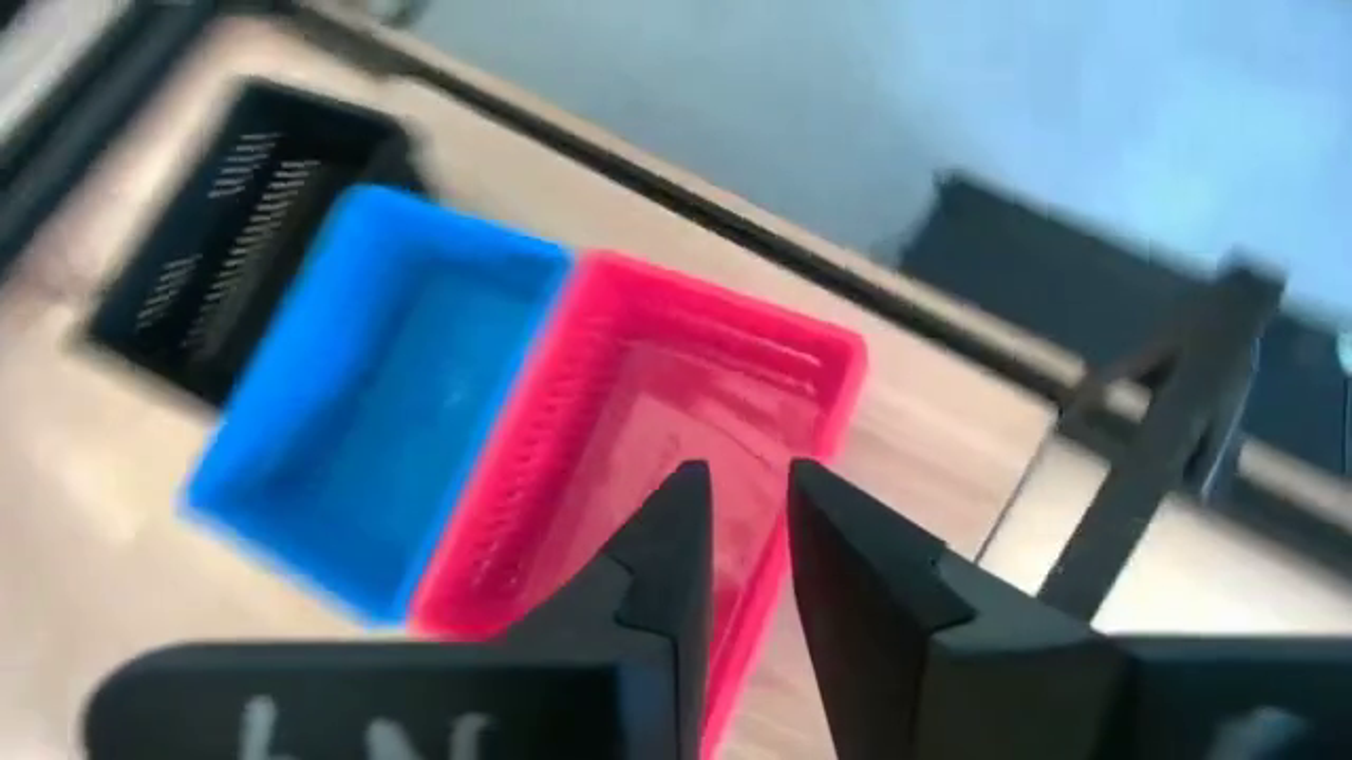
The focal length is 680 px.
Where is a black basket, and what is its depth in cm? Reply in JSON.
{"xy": [303, 144], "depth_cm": 35.1}
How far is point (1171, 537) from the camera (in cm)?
28.1
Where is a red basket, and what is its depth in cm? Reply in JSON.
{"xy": [679, 372], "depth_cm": 28.8}
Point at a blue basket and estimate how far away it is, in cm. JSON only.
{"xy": [368, 397], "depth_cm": 29.8}
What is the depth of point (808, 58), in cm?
113.5
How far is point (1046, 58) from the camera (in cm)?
103.0
